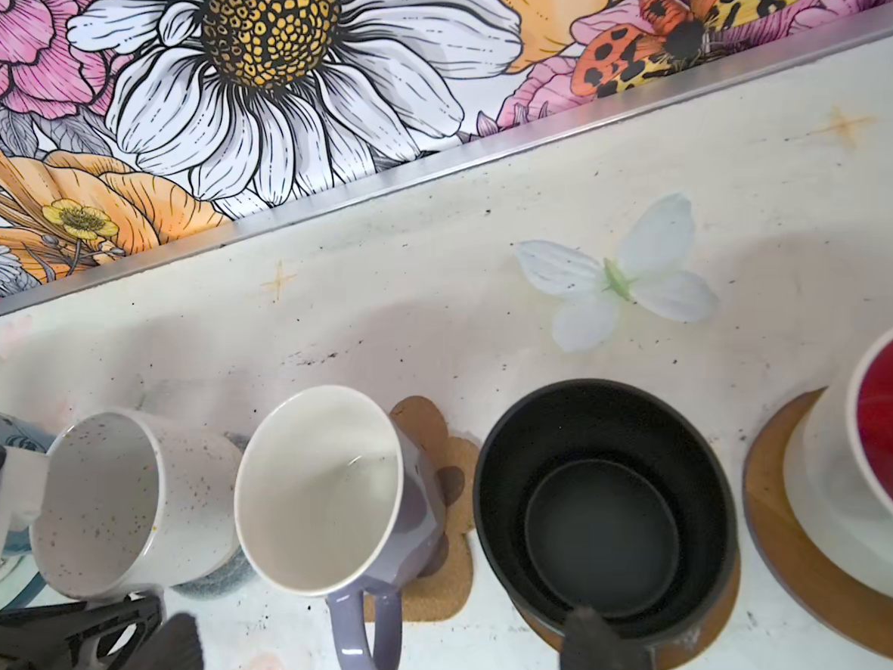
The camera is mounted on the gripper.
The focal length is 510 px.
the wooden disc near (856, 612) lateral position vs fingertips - 7.8 inches to the right
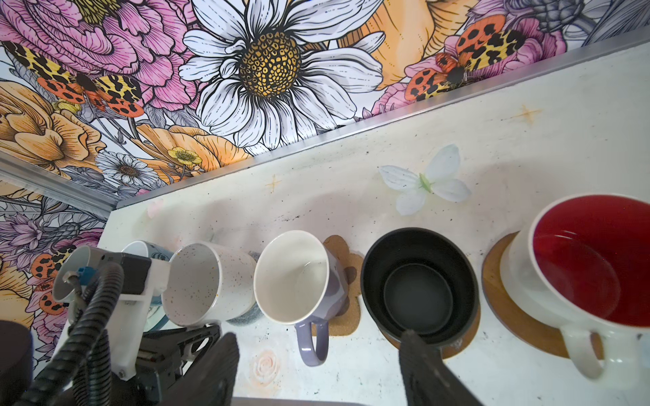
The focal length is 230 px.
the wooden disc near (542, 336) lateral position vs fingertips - 8.0 inches to the right
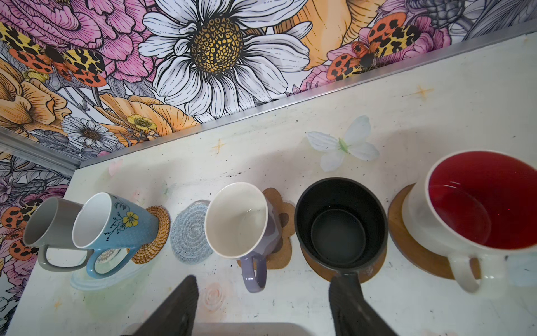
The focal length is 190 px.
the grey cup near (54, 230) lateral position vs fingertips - 13.7 inches to the left
